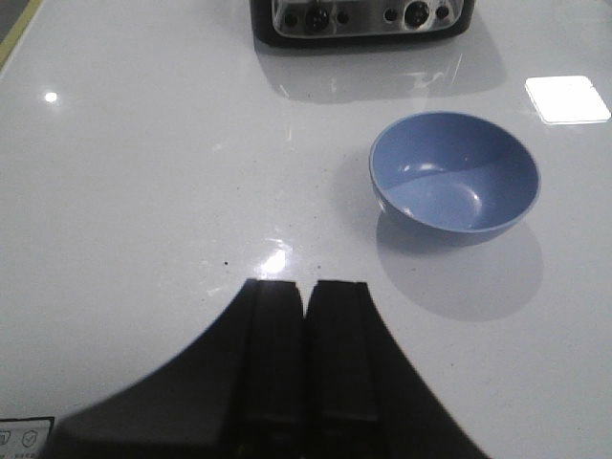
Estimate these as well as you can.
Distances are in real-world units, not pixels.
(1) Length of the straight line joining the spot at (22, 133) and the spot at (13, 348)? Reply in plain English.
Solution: The estimated distance from the spot at (13, 348) to the spot at (22, 133) is 25.3 cm.
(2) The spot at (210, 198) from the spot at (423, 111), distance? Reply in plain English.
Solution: A string stretched from the spot at (210, 198) to the spot at (423, 111) would measure 24.6 cm.
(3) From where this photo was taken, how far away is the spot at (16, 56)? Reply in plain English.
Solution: Seen from the camera, the spot at (16, 56) lies at a depth of 59.5 cm.
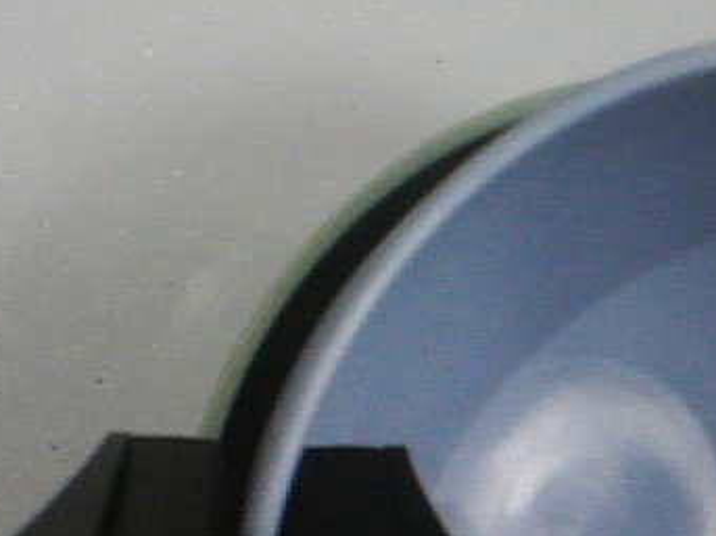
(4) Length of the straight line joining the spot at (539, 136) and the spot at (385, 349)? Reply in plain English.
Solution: The estimated distance from the spot at (385, 349) to the spot at (539, 136) is 3.8 cm.
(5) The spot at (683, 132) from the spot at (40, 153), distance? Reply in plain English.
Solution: A string stretched from the spot at (683, 132) to the spot at (40, 153) would measure 10.6 cm.
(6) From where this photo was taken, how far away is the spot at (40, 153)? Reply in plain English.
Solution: Seen from the camera, the spot at (40, 153) lies at a depth of 17.7 cm.
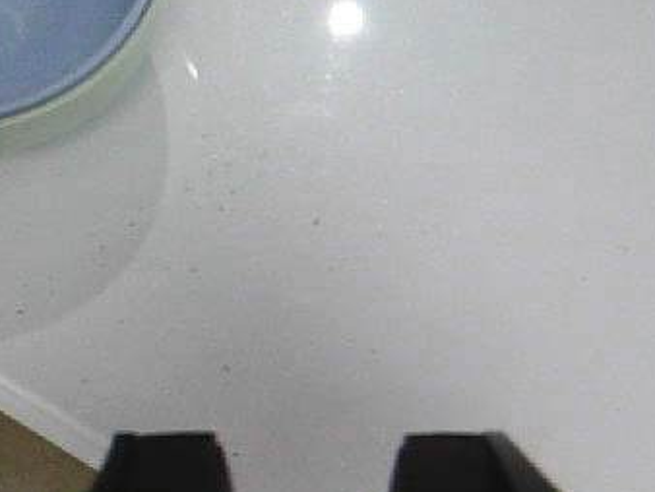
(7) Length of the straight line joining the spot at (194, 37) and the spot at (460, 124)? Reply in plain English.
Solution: The estimated distance from the spot at (460, 124) to the spot at (194, 37) is 10.6 cm.
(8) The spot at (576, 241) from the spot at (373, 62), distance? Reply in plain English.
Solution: A string stretched from the spot at (576, 241) to the spot at (373, 62) would measure 10.0 cm.
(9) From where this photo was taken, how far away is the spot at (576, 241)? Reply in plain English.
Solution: Seen from the camera, the spot at (576, 241) lies at a depth of 34.3 cm.
